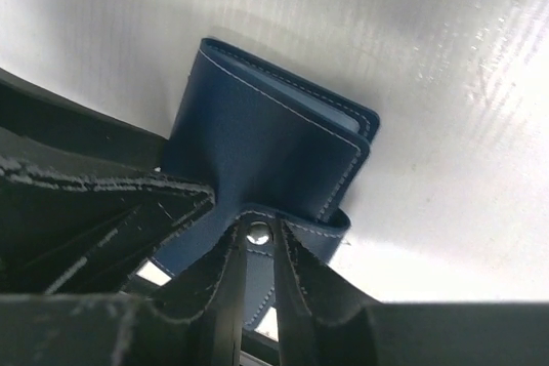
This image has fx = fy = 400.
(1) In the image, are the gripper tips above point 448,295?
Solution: yes
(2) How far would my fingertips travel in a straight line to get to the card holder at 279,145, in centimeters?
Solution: 3
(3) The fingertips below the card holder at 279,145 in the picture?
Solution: yes
